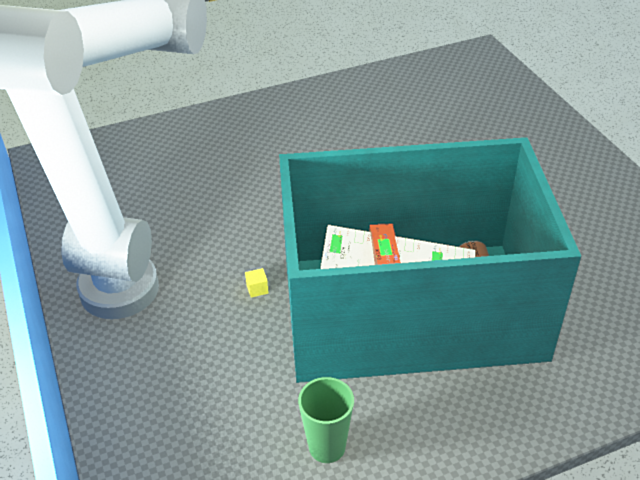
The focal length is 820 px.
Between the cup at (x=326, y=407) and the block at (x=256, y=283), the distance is 0.28 m.
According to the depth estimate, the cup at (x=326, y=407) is 1.10 m from the camera.
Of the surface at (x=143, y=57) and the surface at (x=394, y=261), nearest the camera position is the surface at (x=394, y=261).
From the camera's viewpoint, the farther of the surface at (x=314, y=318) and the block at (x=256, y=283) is the block at (x=256, y=283).
